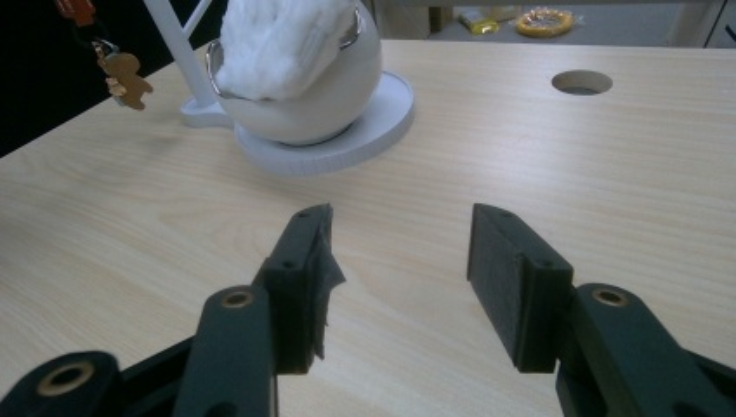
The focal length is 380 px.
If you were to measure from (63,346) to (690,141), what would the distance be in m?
0.423

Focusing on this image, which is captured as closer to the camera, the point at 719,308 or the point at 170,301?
the point at 719,308

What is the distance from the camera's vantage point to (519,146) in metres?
0.286

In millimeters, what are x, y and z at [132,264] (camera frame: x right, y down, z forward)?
(-162, 39, 260)

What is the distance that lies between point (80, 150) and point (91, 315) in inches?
9.89

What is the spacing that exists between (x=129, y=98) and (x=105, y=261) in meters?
0.189

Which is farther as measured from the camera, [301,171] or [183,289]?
[301,171]

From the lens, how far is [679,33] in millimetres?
1376

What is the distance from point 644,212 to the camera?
0.728 ft

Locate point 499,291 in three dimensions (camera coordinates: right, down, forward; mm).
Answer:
(30, 19, 85)

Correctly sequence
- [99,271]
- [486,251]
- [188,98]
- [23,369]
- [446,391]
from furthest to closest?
[188,98], [99,271], [23,369], [446,391], [486,251]

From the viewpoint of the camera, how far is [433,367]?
177 mm

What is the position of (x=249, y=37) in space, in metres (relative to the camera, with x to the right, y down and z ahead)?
(-0.083, -0.119, 0.263)

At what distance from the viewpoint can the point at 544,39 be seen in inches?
72.78

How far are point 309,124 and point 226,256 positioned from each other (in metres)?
0.108

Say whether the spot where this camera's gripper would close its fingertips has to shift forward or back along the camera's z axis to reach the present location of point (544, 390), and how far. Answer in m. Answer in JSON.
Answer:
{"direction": "forward", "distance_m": 0.049}

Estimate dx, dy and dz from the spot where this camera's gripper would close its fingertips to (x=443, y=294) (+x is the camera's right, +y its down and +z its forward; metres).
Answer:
(0.032, 0.040, 0.092)

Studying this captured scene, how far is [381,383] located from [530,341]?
11.7 centimetres

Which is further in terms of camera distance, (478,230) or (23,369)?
(23,369)

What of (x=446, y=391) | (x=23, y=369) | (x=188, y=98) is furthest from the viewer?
(x=188, y=98)

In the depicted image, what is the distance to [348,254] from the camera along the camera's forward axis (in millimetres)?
236

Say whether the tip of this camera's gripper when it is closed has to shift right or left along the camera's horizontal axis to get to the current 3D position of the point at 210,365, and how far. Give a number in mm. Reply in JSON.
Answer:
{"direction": "left", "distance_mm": 31}

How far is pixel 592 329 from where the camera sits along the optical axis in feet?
0.200

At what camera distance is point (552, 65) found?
37.1 centimetres

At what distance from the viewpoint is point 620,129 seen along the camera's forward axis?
283mm

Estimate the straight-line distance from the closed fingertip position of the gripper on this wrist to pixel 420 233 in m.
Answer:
0.129

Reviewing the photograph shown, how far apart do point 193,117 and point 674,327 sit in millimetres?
418
